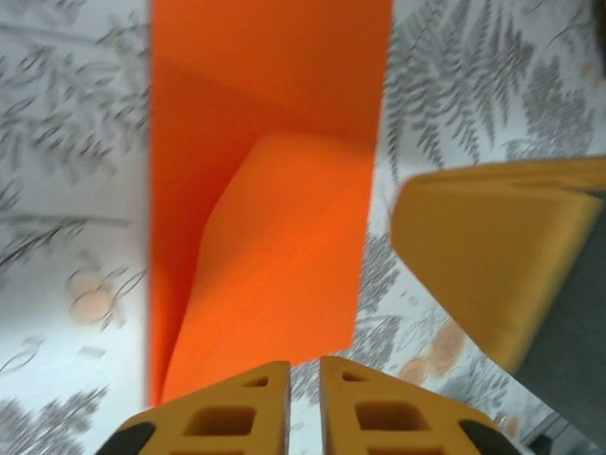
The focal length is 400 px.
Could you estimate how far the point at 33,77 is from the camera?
0.308ft

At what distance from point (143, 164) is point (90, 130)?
16mm

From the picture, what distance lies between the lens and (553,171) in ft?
0.319

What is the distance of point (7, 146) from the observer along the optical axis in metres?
0.094

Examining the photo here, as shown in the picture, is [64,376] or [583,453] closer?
[64,376]

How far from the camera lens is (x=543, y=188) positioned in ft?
0.255

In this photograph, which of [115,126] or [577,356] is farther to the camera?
[115,126]

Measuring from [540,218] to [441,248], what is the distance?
2.1cm

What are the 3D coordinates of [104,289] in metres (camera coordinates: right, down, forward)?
(-0.057, 0.018, 0.114)

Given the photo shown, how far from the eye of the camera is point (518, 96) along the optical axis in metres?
0.245

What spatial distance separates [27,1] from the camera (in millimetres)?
91

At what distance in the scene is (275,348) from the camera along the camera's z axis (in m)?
0.160

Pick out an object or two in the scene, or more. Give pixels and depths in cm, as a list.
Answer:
- paper (271, 135): 13.9 cm

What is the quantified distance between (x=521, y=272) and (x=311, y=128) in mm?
95

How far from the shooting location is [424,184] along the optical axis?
0.308 ft

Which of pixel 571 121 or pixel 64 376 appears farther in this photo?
pixel 571 121

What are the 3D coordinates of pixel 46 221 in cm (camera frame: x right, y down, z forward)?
(-6.6, -0.2, 10.2)
